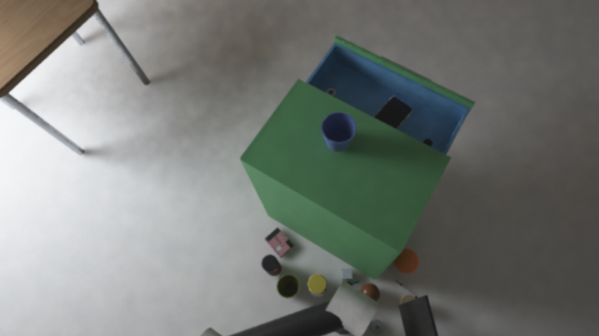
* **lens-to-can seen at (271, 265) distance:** 135 centimeters
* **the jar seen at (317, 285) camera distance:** 134 centimeters
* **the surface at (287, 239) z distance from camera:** 149 centimeters
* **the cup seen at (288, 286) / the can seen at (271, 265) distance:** 15 centimeters
